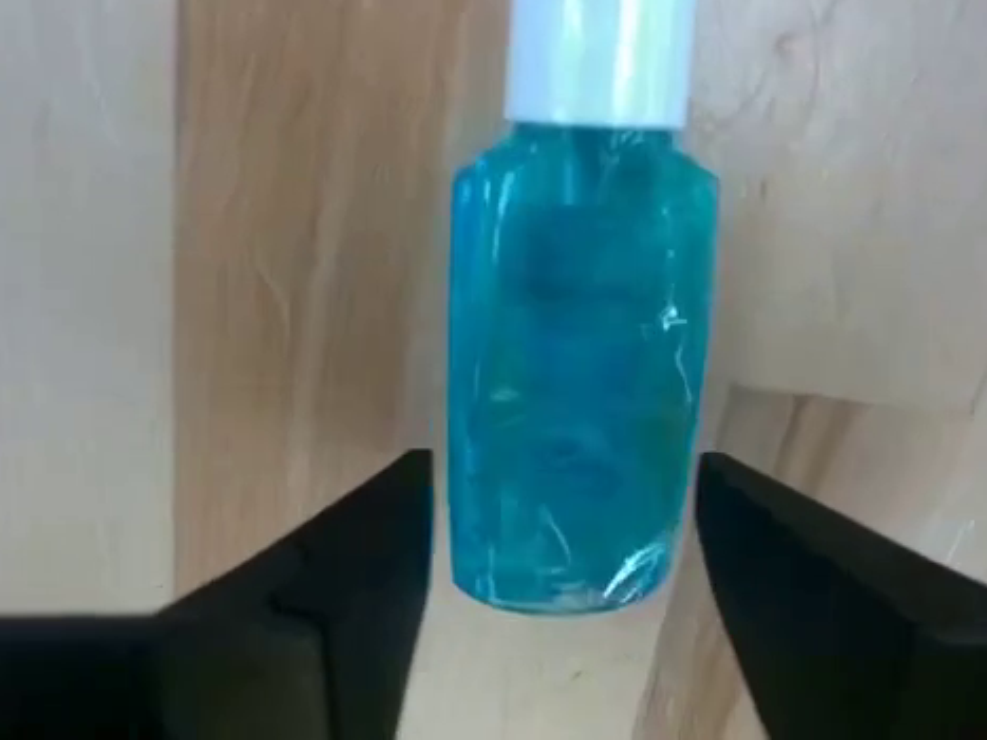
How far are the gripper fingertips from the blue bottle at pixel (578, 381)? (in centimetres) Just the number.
2.4

